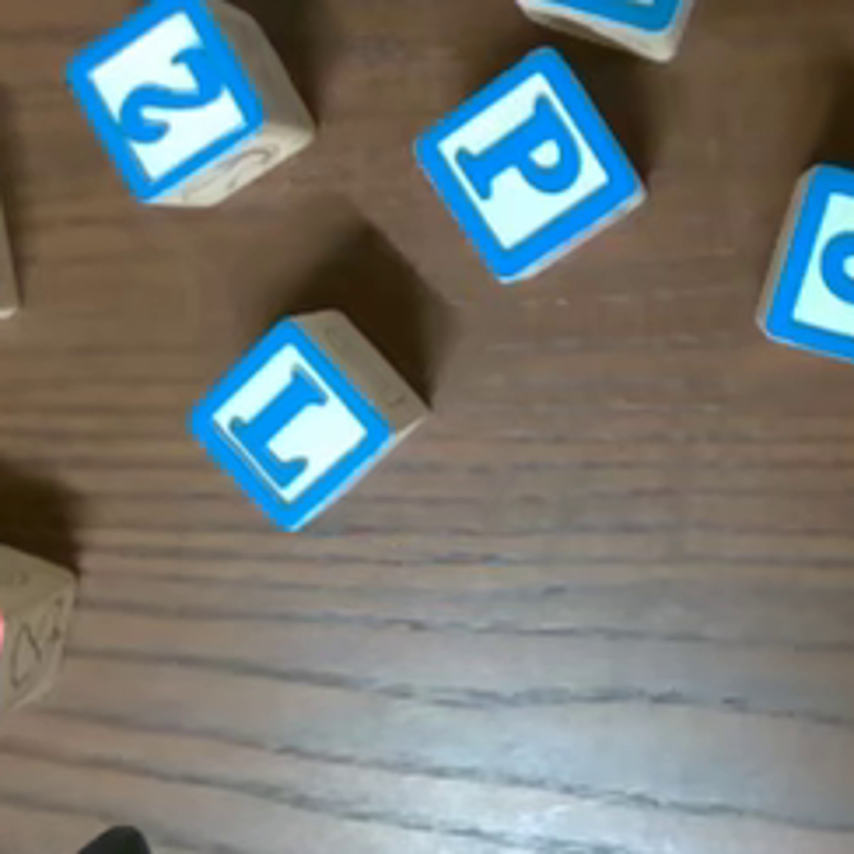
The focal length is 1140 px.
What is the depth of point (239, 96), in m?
0.203
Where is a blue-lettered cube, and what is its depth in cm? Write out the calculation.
Pixel: (309, 414)
Edges: (249, 355), (358, 473)
Apparent size = √((358 - 249)² + (473 - 355)²) = 161 px
True size ≈ 3.0 cm
Distance = focal length · true size / apparent size = 1140 · 3.0 / 161 = 21.2 cm
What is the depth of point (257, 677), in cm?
26.0
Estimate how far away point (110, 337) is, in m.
0.249
